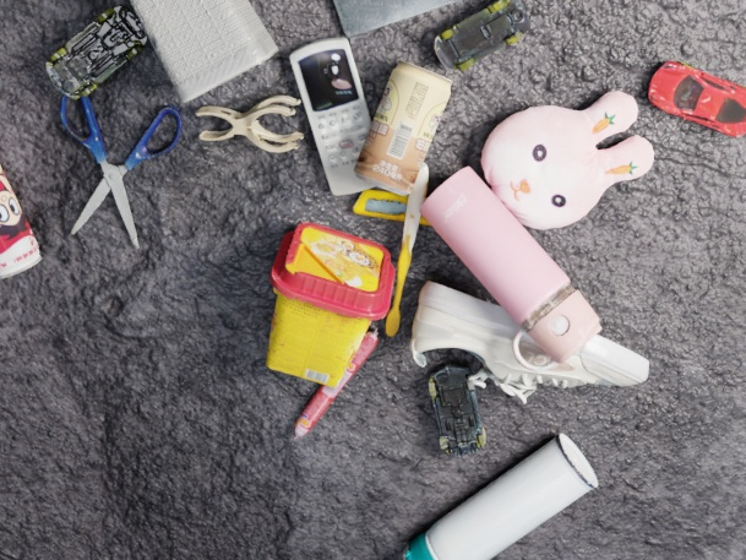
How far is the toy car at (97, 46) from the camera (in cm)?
104.6
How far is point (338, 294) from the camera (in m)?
1.04
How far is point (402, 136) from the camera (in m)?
1.02
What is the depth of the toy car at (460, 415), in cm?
117.0
